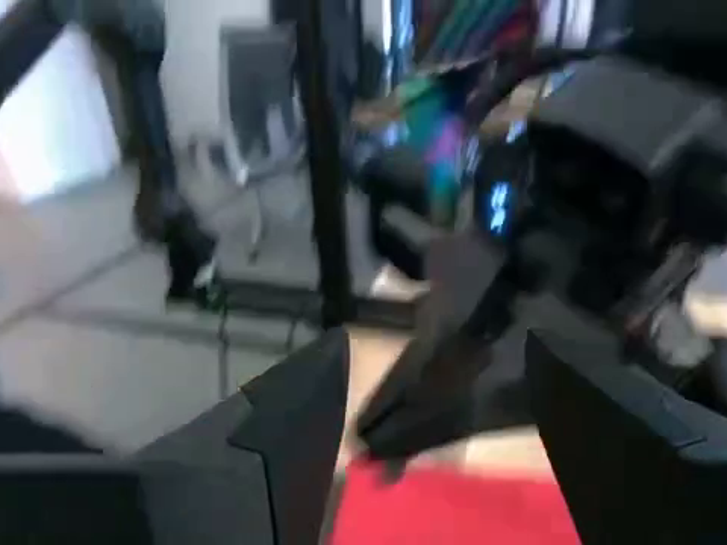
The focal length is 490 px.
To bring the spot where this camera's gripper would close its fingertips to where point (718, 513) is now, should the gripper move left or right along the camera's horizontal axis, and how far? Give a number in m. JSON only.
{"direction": "right", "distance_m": 0.018}

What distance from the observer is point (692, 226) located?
5.59 inches

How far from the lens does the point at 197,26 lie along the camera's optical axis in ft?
9.01

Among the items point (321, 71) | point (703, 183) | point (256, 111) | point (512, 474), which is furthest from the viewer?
point (256, 111)

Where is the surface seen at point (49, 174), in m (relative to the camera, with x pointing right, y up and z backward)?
(-2.120, 0.662, -3.492)

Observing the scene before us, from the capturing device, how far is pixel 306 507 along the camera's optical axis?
7.6 centimetres

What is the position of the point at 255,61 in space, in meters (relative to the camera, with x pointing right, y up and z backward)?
(-0.558, 1.101, -2.610)

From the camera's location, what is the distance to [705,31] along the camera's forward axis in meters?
0.16

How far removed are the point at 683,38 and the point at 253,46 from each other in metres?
2.73

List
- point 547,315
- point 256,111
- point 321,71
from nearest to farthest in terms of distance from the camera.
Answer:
point 547,315 → point 321,71 → point 256,111

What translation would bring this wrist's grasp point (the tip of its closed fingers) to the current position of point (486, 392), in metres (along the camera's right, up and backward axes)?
(0.022, -0.021, -0.053)

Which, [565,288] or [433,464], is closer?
[565,288]

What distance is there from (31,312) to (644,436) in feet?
8.91

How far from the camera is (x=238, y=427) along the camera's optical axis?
0.212ft

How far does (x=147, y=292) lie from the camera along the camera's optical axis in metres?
2.35

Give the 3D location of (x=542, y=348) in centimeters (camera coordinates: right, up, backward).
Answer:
(3.5, -1.5, -9.3)

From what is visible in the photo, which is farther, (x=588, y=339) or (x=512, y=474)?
(x=512, y=474)

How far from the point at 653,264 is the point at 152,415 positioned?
5.709ft

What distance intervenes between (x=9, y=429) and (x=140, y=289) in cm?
181.8

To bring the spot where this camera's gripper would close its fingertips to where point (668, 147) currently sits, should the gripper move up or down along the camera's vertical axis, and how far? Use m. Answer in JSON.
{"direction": "up", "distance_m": 0.054}

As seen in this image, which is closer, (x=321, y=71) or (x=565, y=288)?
(x=565, y=288)

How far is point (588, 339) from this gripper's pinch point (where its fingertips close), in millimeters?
70

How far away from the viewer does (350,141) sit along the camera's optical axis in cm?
58.3

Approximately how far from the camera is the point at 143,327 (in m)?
2.13

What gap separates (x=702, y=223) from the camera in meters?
0.14

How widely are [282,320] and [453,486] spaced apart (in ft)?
1.18

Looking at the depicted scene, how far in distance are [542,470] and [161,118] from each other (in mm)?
600
